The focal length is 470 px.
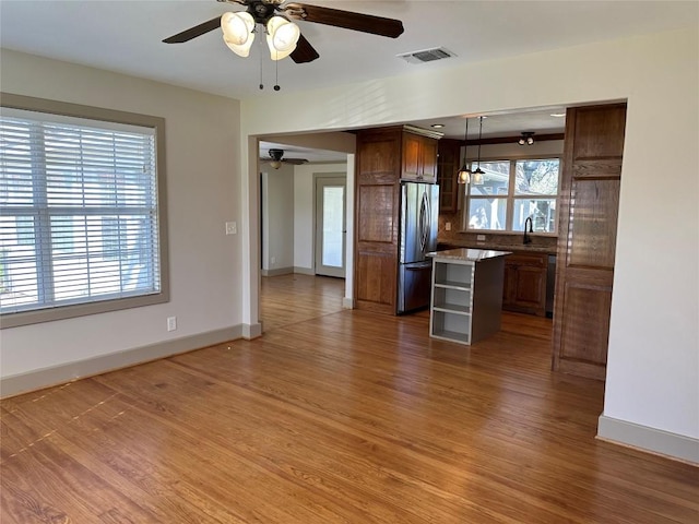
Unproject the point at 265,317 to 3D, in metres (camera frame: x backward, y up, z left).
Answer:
(-6.18, -0.72, 1.09)

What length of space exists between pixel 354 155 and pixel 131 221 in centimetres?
322

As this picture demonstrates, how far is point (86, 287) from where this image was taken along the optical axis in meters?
3.91

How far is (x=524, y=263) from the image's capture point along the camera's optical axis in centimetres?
637

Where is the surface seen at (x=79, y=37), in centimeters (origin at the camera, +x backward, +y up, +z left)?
(-305, 144, 174)

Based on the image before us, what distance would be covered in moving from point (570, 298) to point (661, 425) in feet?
4.67

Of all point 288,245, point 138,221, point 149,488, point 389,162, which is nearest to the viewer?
point 149,488

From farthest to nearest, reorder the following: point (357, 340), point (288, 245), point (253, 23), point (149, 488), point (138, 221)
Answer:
point (288, 245), point (357, 340), point (138, 221), point (149, 488), point (253, 23)

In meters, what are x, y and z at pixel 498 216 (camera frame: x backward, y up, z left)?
(-7.28, 0.69, -2.28)

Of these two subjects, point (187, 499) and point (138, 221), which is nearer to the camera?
point (187, 499)

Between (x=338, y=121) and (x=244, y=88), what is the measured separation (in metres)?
0.95

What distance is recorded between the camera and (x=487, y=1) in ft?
7.90

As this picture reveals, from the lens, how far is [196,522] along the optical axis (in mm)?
2180

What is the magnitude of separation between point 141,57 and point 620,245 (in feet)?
11.5

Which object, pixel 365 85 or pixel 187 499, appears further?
pixel 365 85

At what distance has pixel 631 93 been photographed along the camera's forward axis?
281 cm

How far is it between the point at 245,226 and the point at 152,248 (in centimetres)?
103

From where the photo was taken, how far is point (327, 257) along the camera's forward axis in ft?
31.4

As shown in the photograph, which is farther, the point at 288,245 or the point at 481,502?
the point at 288,245

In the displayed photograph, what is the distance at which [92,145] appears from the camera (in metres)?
3.85

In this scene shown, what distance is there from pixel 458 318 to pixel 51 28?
14.4ft

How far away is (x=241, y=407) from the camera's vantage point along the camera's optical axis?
3.42 metres

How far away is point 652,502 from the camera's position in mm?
2383
